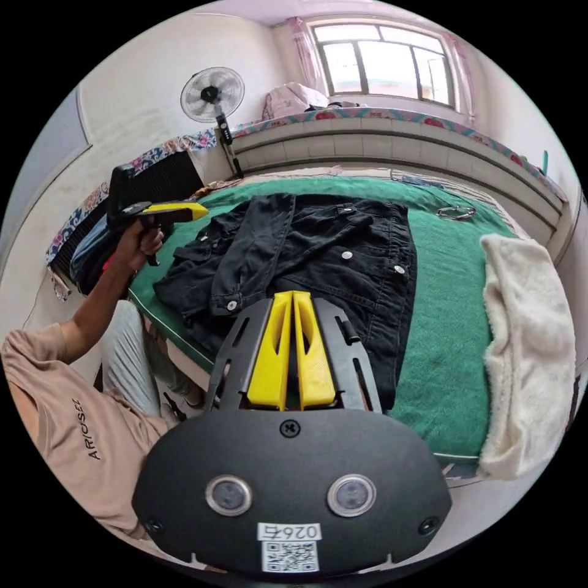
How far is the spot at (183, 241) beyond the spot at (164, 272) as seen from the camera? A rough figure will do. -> 119 millimetres more distance.
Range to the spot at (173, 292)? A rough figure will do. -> The depth is 418 millimetres.
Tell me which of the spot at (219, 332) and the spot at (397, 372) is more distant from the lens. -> The spot at (219, 332) is the more distant one.
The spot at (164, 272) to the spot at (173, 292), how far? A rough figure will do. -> Close to 203 millimetres.
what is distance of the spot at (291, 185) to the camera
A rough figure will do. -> The depth is 675 millimetres.
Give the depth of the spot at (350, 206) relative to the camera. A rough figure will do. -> Estimated at 421 millimetres.
